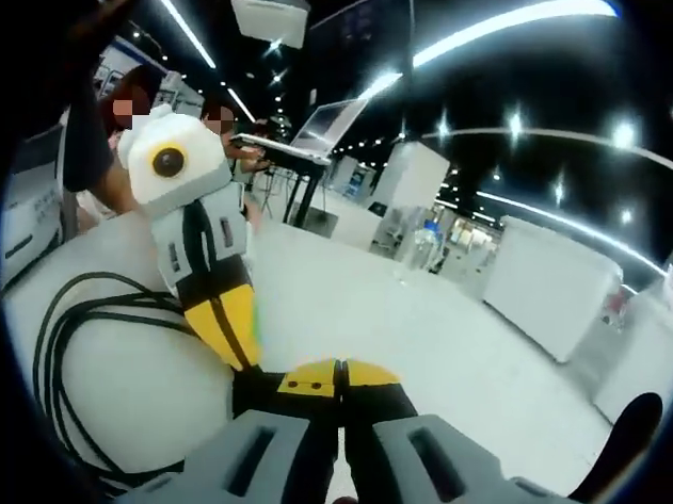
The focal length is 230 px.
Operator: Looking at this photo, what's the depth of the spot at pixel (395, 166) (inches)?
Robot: 188.6
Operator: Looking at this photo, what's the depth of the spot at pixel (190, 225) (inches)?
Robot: 5.4
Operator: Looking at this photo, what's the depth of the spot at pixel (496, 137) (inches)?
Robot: 106.1
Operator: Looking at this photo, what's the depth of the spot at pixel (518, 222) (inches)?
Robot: 19.0
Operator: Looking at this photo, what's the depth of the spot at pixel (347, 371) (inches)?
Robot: 3.8
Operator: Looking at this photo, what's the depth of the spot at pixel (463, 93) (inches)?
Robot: 85.6
